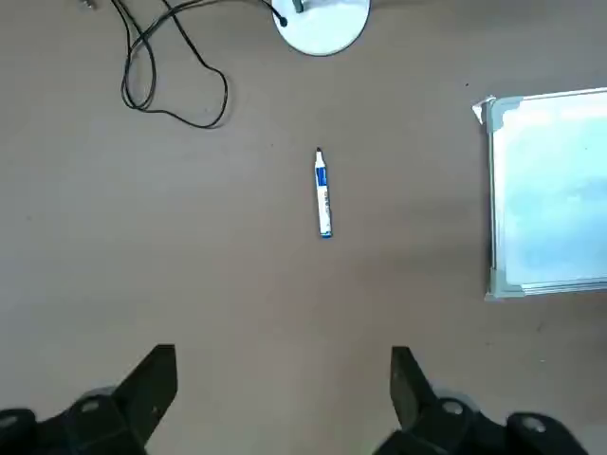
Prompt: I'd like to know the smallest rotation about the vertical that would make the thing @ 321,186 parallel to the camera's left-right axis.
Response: Around 85°.

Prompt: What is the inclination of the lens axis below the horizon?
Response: Around 82°.

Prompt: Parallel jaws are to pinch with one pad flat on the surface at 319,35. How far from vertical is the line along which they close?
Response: Around 6°.

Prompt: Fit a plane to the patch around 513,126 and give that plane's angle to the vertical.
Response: Around 88°.

